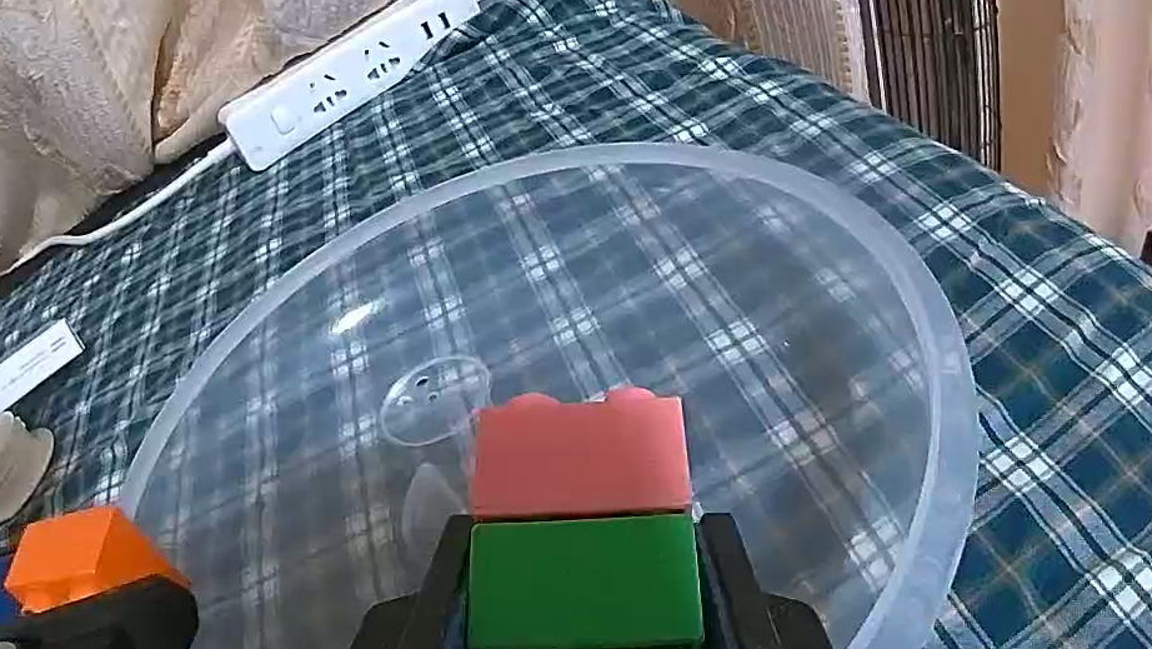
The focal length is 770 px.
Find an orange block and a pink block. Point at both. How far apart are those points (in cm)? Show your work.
Orange block: at (88, 558), depth ≈ 12.6 cm
Pink block: at (581, 458), depth ≈ 11.2 cm
Offset across the image ≈ 10.4 cm
Depth offset = 12.6 - 11.2 = 1.4 cm
Total distance = sqrt(offset across the image^2 + depth offset^2) = sqrt(10.4^2 + 1.4^2) = 10.5 cm
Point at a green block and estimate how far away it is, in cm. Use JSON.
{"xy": [587, 589], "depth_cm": 10.0}
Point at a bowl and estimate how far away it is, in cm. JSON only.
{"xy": [950, 358], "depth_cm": 14.2}
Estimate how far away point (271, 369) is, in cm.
24.8
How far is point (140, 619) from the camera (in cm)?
12.5
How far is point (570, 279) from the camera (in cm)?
25.4
